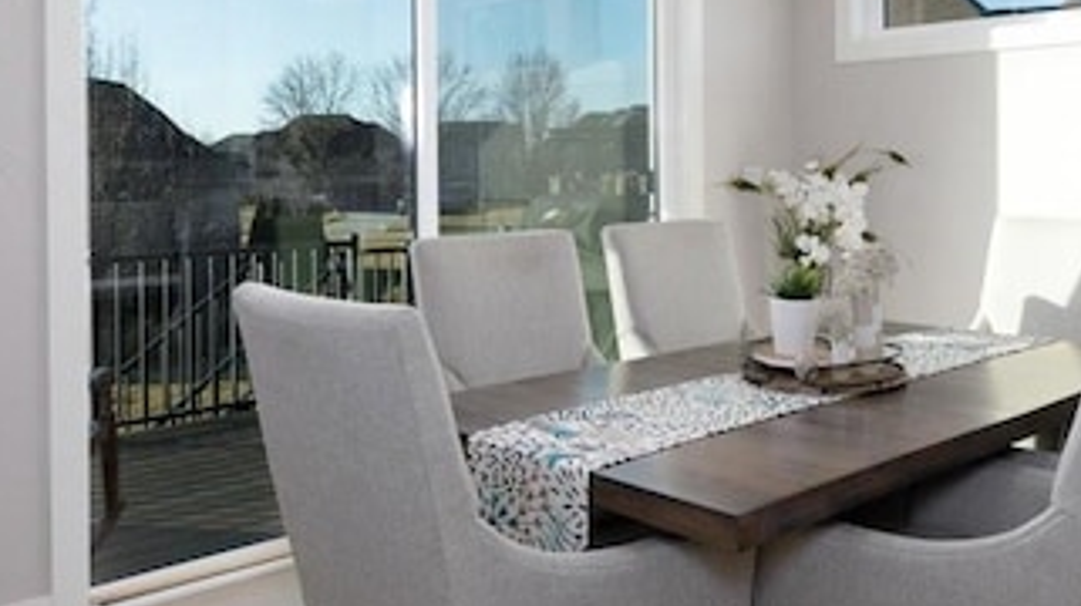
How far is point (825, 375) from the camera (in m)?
2.42
